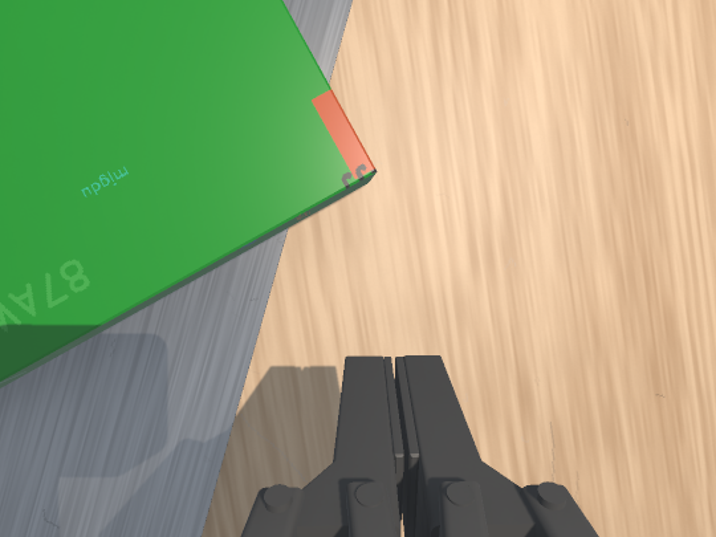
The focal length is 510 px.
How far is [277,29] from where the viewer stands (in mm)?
162

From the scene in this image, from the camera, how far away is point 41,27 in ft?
0.516

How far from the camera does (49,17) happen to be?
0.516 feet

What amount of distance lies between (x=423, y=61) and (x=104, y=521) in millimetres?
218

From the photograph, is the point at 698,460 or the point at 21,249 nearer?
the point at 21,249

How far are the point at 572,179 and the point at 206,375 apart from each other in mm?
165

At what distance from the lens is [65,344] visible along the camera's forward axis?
0.163 m

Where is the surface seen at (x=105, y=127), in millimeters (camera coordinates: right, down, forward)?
(-79, -44, 160)

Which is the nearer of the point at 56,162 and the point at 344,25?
the point at 56,162

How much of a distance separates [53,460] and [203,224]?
0.378ft

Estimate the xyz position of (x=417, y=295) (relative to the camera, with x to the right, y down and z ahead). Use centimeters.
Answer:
(2.4, 1.1, 20.6)

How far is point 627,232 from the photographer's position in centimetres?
21.1

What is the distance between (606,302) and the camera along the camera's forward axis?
0.694 feet

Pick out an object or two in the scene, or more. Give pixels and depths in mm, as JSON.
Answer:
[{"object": "box", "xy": [110, 143], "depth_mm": 160}]

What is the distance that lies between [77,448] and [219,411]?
2.18 inches

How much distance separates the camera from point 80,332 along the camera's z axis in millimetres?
163

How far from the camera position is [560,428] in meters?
0.213
